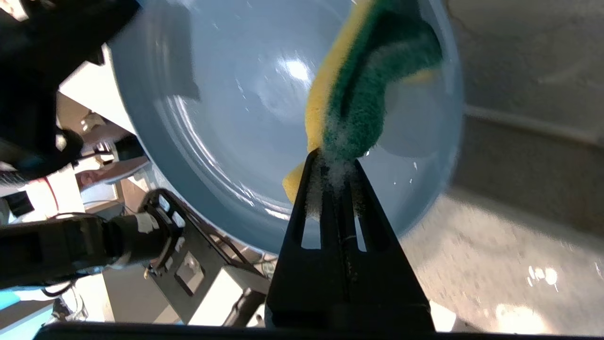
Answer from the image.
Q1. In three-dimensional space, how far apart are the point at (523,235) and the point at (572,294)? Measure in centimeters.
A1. Around 4.4 cm.

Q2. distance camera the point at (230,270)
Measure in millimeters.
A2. Around 471 mm.

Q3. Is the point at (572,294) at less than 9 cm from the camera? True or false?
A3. False.

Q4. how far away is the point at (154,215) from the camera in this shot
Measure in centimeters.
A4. Around 52.9 cm.

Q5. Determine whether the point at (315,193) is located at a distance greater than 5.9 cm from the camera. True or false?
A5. True.

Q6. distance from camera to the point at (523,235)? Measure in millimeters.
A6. Around 194 mm.

